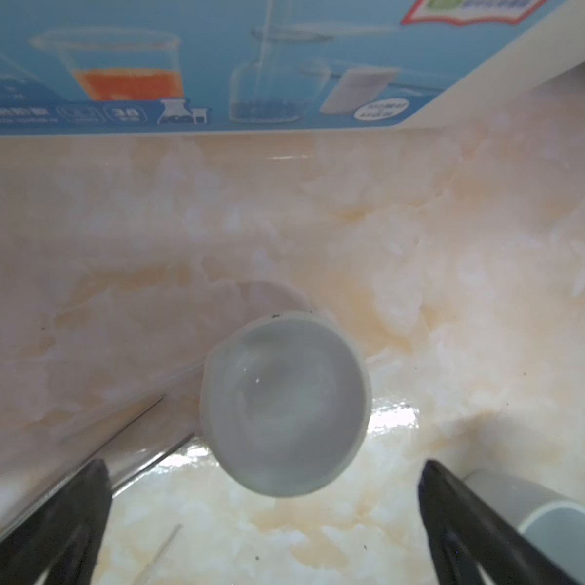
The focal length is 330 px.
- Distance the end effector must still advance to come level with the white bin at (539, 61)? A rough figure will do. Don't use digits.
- Five centimetres
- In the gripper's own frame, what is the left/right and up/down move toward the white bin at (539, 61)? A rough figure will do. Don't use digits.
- Right by eight centimetres, then up by ten centimetres
